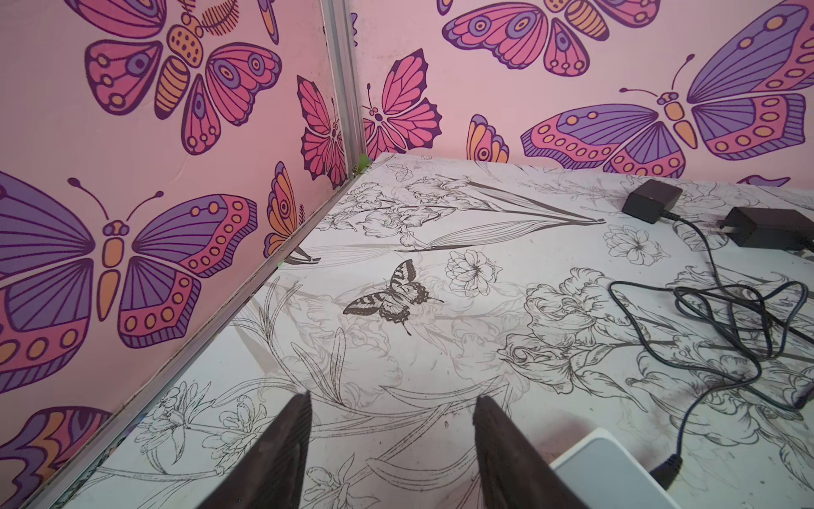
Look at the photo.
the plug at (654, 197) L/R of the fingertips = right
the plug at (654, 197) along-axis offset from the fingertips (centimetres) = 24
